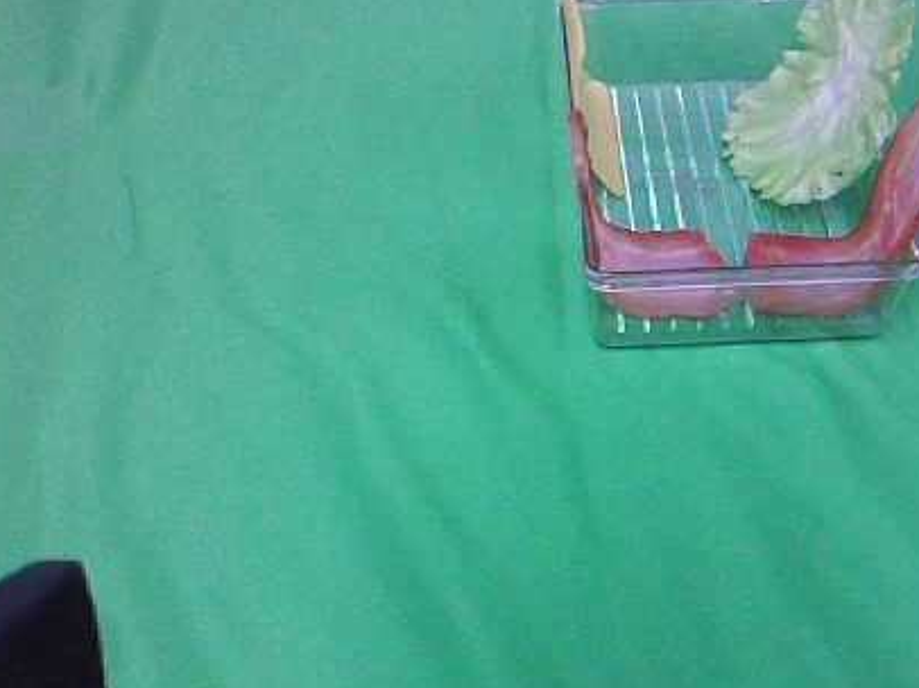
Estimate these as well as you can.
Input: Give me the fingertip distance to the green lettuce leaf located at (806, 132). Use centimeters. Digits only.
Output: 41.4
